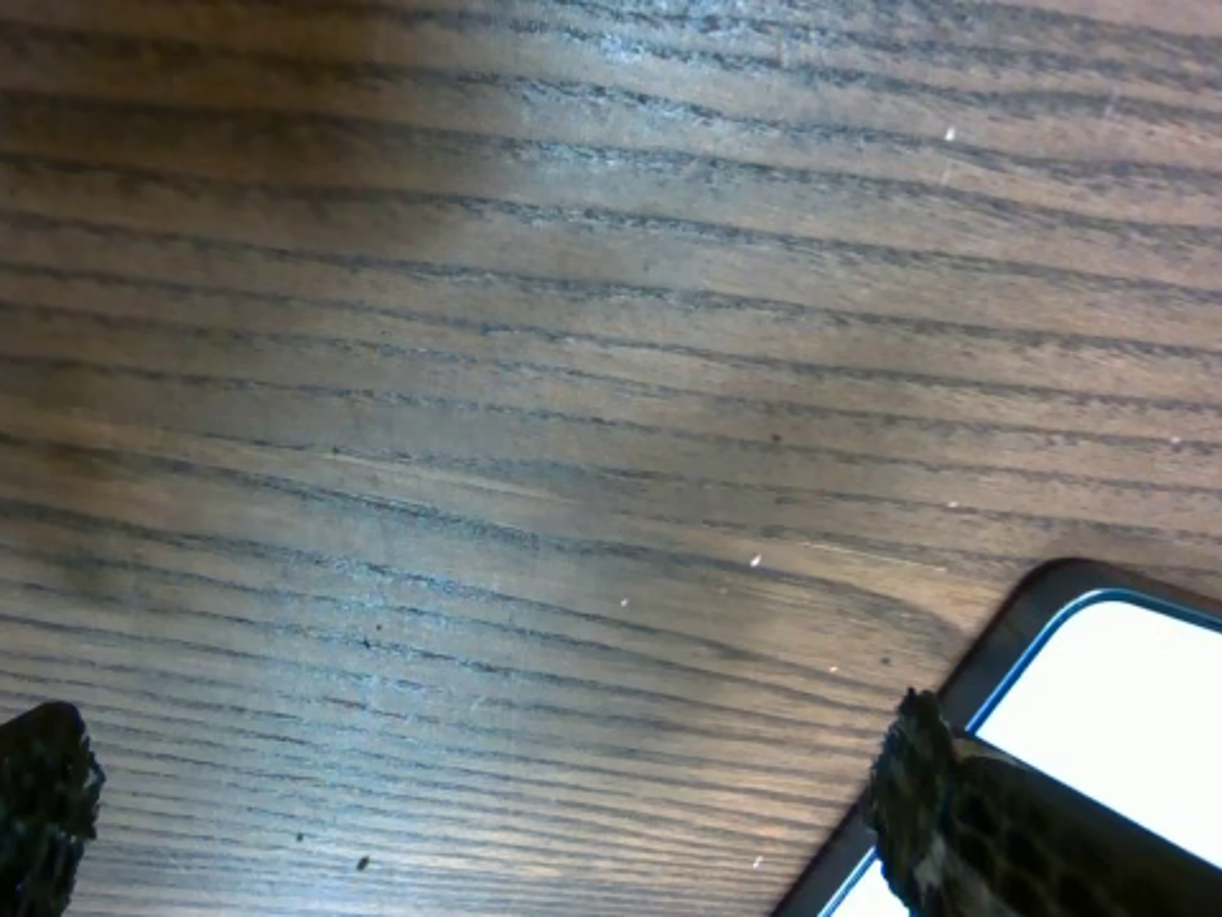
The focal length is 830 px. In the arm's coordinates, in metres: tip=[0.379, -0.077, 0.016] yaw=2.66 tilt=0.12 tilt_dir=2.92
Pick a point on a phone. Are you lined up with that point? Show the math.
Phone: pixel (1136, 686)
Spot straight below the gripper: (475, 632)
Gap right in the image ≈ 0.101 m
Gap up in the image ≈ -0.012 m
Image right, in the arm's axes = (cos(yaw), sin(yaw)) = (cos(2.66), sin(2.66)) = (-0.886, 0.463)
Image up, in the arm's axes = (-sin(yaw), cos(yaw)) = (-0.463, -0.886)
Move = gap right * image right + gap up * image up = 0.101 * (-0.886, 0.463) + (-0.012) * (-0.463, -0.886) = (-0.084, 0.057) m
New position = tip + move = (0.379, -0.077) + (-0.084, 0.057) = (0.295, -0.020) m
Distance to move = sqrt((-0.084)^2 + 0.057^2) = 0.102 m
Lined up (within 0.02 m)? 0.102 >= 0.02, so no
